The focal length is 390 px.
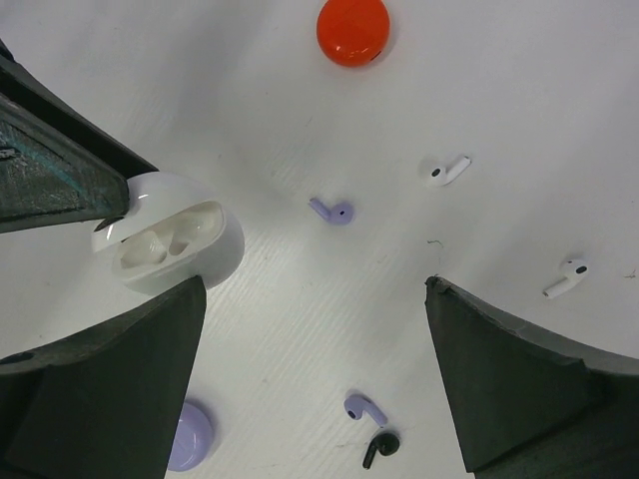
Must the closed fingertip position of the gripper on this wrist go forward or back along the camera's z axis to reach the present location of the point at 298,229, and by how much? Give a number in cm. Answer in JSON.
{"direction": "forward", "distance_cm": 13.2}

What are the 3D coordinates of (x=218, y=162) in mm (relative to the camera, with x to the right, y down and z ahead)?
(-75, -59, 290)

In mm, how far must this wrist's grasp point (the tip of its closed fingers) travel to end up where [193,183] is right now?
58

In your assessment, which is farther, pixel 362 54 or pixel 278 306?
pixel 278 306

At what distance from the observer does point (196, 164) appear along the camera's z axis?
29.3cm

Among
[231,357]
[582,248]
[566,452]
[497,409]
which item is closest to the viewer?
[566,452]

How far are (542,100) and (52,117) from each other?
272mm

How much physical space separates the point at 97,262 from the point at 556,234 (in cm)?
33.8

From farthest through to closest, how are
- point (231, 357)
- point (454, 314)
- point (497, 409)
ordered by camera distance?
point (231, 357) → point (454, 314) → point (497, 409)

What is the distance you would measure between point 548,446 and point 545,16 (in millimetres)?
279

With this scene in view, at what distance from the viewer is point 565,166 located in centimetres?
25.2

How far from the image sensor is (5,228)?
0.124m

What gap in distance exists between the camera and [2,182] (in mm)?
121

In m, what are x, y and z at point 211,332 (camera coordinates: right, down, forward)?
(-0.082, 0.070, 0.294)

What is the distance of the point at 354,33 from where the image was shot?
25.5 cm

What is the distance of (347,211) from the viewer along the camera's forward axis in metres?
0.267

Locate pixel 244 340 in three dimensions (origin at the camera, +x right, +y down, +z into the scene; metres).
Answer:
(-0.056, 0.075, 0.291)

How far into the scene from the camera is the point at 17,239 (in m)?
0.320

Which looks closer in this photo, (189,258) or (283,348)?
(189,258)

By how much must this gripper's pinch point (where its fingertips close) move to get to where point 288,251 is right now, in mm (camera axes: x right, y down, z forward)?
(-21, -9, 134)

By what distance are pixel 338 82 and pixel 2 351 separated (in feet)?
1.152

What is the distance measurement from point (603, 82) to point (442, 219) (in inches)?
5.21

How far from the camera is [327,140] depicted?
0.277 metres

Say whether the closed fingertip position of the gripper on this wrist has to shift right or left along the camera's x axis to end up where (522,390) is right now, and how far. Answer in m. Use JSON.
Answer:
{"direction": "right", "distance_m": 0.044}

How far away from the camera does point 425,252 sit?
26.8 centimetres

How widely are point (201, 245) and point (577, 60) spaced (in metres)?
0.266
